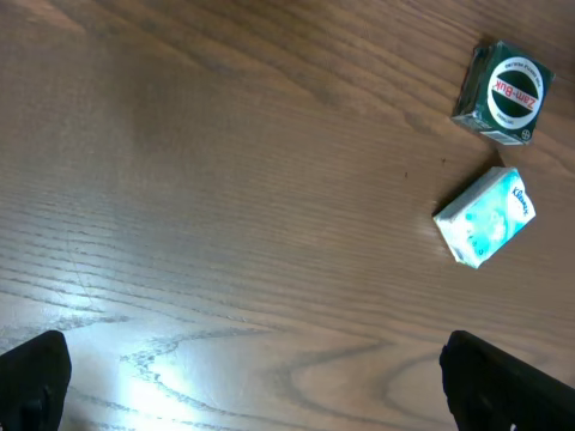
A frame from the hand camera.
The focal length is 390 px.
the green pack lateral offset relative to the gripper	20.1 cm right
axial distance tip to the green pack	24.9 cm
Vertical direction from the gripper's centerline to the green pack in wrist view	up
